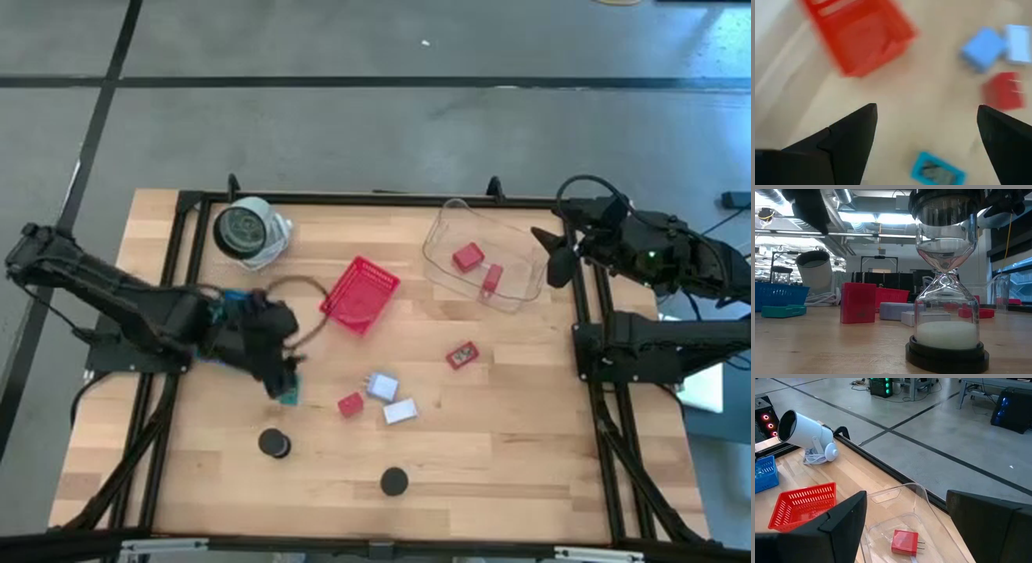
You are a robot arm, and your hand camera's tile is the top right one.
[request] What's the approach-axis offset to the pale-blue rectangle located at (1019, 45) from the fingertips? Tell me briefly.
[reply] Still 20.2 centimetres.
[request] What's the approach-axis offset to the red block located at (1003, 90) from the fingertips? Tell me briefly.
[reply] Still 11.9 centimetres.
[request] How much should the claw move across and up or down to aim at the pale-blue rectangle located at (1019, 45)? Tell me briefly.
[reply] Needs 16.1 centimetres right and 0.2 centimetres up to point at the pale-blue rectangle located at (1019, 45).
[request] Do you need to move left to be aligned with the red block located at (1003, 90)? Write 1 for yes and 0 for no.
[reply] 0
